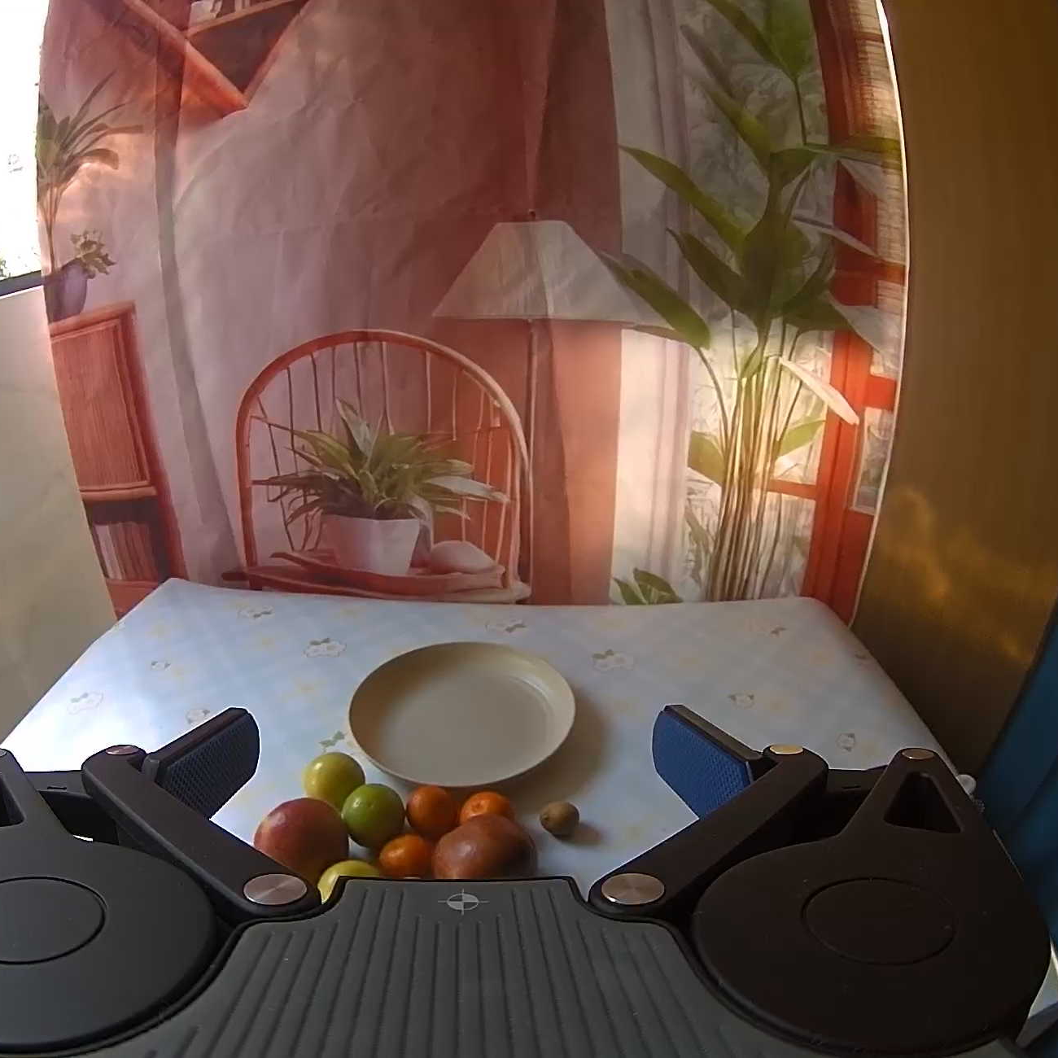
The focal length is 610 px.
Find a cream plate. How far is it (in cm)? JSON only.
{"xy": [444, 714], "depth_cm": 53.8}
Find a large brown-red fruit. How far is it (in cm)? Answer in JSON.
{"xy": [304, 835], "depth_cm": 35.7}
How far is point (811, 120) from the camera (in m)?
0.48
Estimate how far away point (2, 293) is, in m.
0.80
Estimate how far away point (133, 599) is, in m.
0.94
